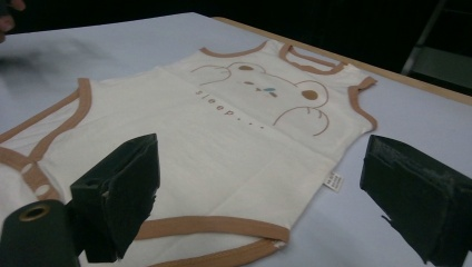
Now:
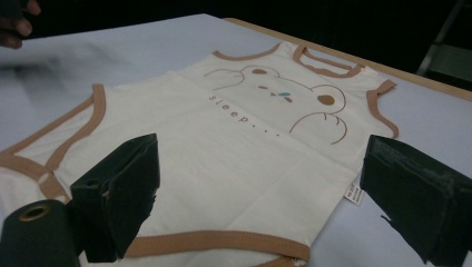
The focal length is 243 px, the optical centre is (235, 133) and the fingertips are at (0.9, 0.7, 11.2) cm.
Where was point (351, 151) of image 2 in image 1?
[331, 142]
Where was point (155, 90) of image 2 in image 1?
[141, 85]
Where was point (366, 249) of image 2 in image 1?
[344, 232]
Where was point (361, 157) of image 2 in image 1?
[341, 148]
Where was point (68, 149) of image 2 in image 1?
[52, 141]
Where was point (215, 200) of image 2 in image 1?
[199, 188]
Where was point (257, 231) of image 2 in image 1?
[240, 216]
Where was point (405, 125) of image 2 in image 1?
[384, 118]
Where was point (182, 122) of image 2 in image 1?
[168, 116]
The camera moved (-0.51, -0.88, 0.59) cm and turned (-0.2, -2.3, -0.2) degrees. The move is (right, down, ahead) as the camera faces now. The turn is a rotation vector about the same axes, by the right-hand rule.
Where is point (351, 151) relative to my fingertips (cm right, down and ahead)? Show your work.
Match in image 1: (331, 142)
Lens distortion: small
Without the rotation = (331, 142) rotated by (0.2, 2.3, 0.2) degrees = (342, 142)
Shift in x = 342 - 351 = -9 px, too small to triangulate
Estimated depth ~ 23.2 cm
Right of the camera = (x - centre x) * depth / focal length = (351 - 235) * 23.2 / 243 = 11.1 cm
Down from the camera = (y - centre y) * depth / focal length = (151 - 133) * 23.2 / 243 = 1.7 cm
Offset = (right, down, depth) - fingertips = (11.1, 1.7, 23.2) - (0.9, 0.7, 11.2) = (10.2, 1.0, 12.0) cm
Would the fingertips close on that exact spot? no
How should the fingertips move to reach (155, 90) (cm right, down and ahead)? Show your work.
Match in image 1: (141, 85)
Lens distortion: small
Without the rotation = (141, 85) rotated by (0.2, 2.3, 0.2) degrees = (152, 85)
Shift in y = 85 - 90 = -5 px, too small to triangulate
Estimated depth ~ 31.1 cm
Right of the camera = (x - centre x) * depth / focal length = (155 - 235) * 31.1 / 243 = -10.2 cm
Down from the camera = (y - centre y) * depth / focal length = (90 - 133) * 31.1 / 243 = -5.5 cm
Offset = (right, down, depth) - fingertips = (-10.2, -5.5, 31.1) - (0.9, 0.7, 11.2) = (-11.1, -6.2, 19.9) cm
Would the fingertips close on that exact spot? no
